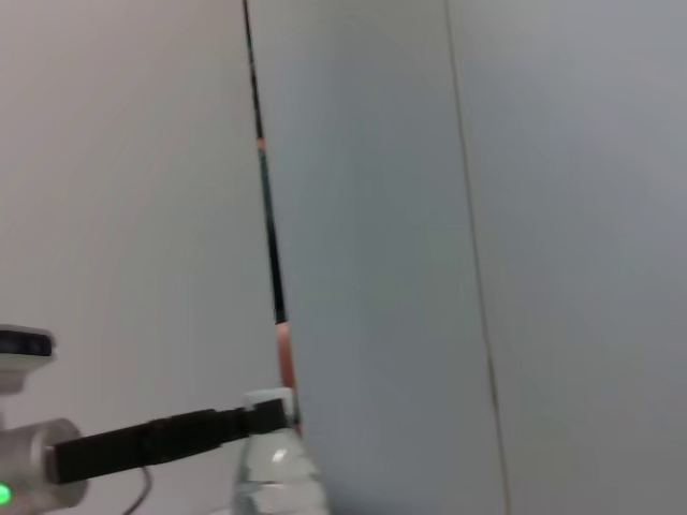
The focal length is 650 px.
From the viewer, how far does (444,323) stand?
2.074 feet

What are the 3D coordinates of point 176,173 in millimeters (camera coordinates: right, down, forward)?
(-233, -116, 872)

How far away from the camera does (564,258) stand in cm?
51.6

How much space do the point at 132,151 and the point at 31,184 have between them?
129 millimetres

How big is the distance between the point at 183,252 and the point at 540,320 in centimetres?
50.6

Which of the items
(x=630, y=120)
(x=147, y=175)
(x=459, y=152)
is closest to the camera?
(x=630, y=120)

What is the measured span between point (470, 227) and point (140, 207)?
0.45m

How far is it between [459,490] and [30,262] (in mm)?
537

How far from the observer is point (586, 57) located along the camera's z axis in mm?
489

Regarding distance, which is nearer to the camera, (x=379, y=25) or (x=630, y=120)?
(x=630, y=120)

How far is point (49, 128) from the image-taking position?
78.7 cm

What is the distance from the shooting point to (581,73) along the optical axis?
1.620ft

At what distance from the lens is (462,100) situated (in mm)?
597

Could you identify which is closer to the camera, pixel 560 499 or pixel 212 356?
pixel 560 499

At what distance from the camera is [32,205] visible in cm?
76.5

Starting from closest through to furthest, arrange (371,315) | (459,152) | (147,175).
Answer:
(459,152), (371,315), (147,175)

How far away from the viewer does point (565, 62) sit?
505 millimetres

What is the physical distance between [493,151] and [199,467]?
56.9 cm

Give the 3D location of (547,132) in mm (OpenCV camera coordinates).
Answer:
(157, -102, 522)

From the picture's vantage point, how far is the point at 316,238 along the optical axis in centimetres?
82.9

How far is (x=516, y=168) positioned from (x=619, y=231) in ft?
0.35

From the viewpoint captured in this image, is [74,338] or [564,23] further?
[74,338]

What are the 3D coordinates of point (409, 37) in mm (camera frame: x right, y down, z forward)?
(58, -221, 648)
